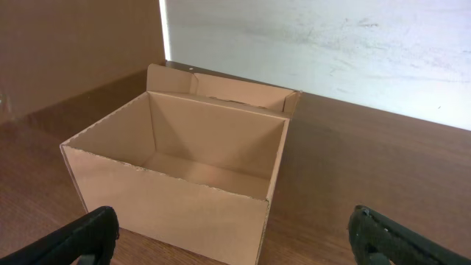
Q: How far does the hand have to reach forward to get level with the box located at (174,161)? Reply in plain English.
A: The box located at (174,161) lies ahead of the gripper tips, along the gripper axis, by 23.0 centimetres.
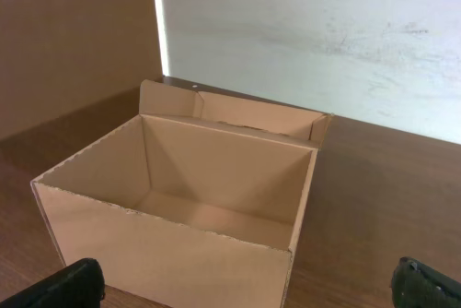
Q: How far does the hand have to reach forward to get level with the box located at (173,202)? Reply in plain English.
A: The box located at (173,202) lies ahead of the gripper tips, along the gripper axis, by 22.9 centimetres.
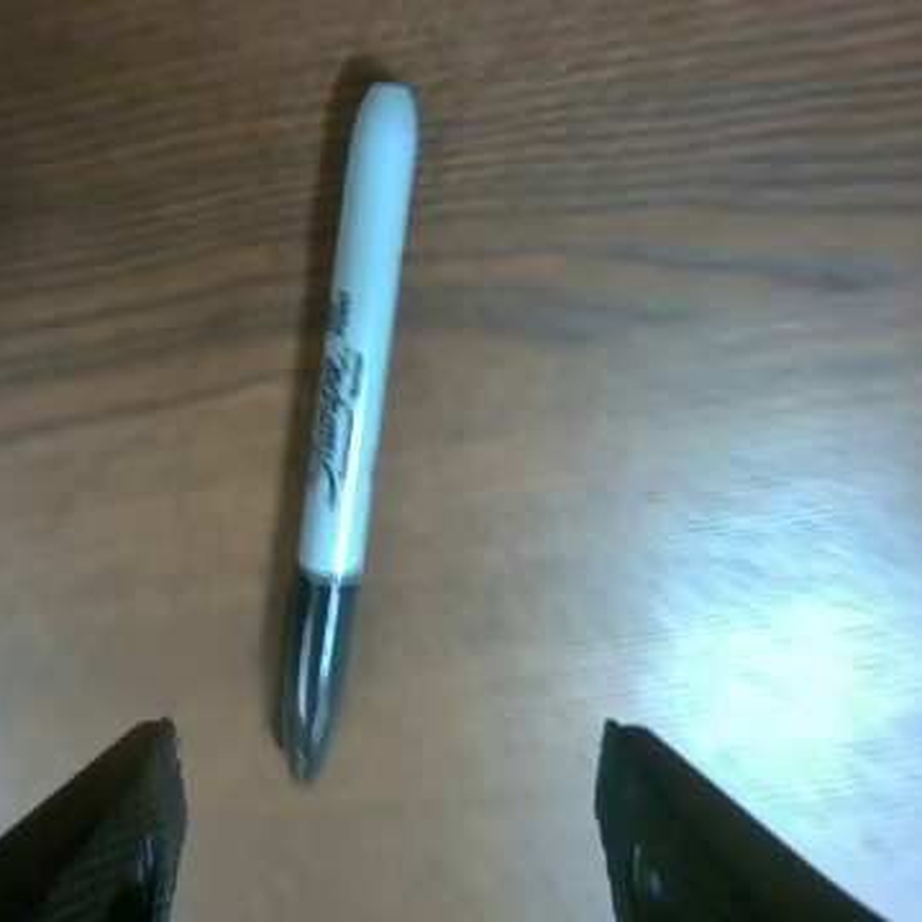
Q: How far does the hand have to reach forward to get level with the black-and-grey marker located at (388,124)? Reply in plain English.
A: The black-and-grey marker located at (388,124) lies ahead of the gripper tips, along the gripper axis, by 7.3 centimetres.
